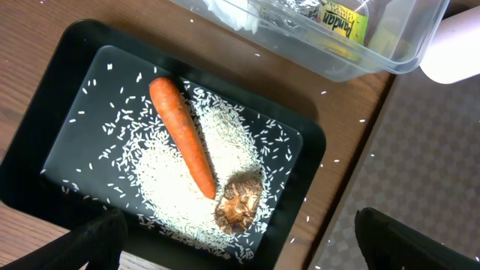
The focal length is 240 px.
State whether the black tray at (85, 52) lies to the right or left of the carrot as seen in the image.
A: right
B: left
B
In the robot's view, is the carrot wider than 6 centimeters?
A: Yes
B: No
B
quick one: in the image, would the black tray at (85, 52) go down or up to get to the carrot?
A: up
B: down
B
